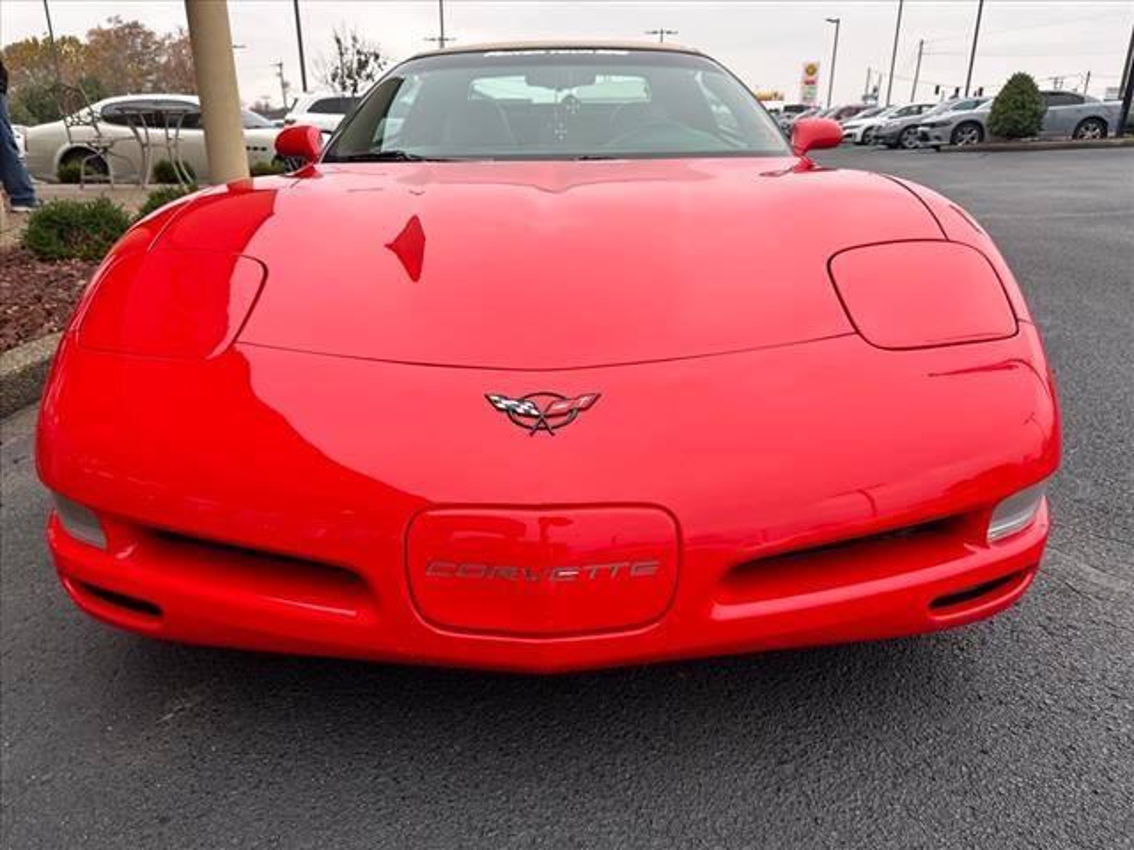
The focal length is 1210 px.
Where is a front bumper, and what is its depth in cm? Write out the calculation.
Position in the image: (706, 464)
Edges: (61, 493), (1053, 464)
Size in pixels = sqrt((1053 - 61)^2 + (493 - 464)^2) = 992 px
True size ≈ 173.4 cm
Distance from the camera = focal length * true size / size in pixels = 1210 * 173.4 / 992 = 211.5 cm
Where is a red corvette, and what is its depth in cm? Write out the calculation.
Position in the image: (550, 385)
Edges: (46, 399), (1046, 370)
Size in pixels = sqrt((1046 - 46)^2 + (399 - 370)^2) = 1000 px
True size ≈ 180.7 cm
Distance from the camera = focal length * true size / size in pixels = 1210 * 180.7 / 1000 = 218.6 cm
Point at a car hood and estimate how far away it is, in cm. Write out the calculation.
Position in the image: (550, 259)
Edges: (167, 243), (938, 238)
Size in pixels = sqrt((938 - 167)^2 + (243 - 238)^2) = 771 px
True size ≈ 155.4 cm
Distance from the camera = focal length * true size / size in pixels = 1210 * 155.4 / 771 = 243.9 cm
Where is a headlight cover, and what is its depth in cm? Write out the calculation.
Position in the image: (922, 294)
Edges: (831, 278), (1010, 309)
Size in pixels = sqrt((1010 - 831)^2 + (309 - 278)^2) = 182 px
True size ≈ 35.3 cm
Distance from the camera = focal length * true size / size in pixels = 1210 * 35.3 / 182 = 234.7 cm
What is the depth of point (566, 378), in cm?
213.6
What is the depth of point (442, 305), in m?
2.294
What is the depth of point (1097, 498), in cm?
331.5
